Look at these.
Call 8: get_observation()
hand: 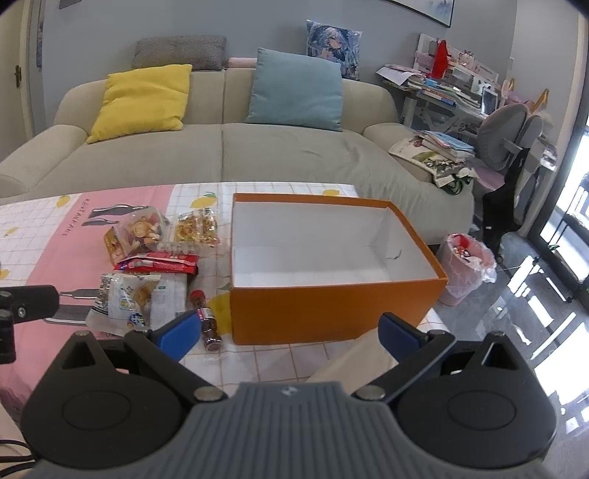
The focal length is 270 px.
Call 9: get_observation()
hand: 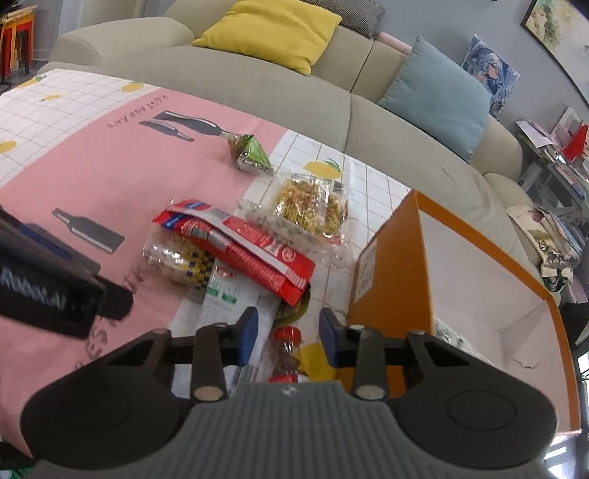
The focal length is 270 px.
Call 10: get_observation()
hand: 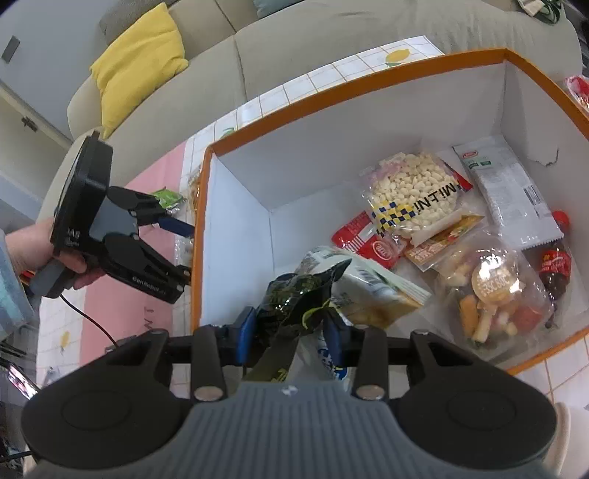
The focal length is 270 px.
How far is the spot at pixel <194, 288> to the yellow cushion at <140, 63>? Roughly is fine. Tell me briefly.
Looks like 40 in.
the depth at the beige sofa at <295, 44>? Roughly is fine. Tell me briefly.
20 in.
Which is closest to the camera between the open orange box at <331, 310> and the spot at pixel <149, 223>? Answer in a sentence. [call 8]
The open orange box at <331, 310> is nearer.
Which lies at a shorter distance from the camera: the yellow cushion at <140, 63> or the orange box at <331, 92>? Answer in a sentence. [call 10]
The orange box is in front.
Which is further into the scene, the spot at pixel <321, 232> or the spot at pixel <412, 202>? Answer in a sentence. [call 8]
The spot at pixel <412, 202> is the farther one.
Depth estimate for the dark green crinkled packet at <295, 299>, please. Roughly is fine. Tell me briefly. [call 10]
Approximately 5 in.
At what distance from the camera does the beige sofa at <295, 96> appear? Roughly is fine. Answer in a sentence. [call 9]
It's roughly 25 in from the lens.
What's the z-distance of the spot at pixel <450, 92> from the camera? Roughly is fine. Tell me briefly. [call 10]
7 in from the camera.
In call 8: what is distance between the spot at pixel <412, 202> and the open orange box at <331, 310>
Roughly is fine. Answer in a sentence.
They're about 30 in apart.
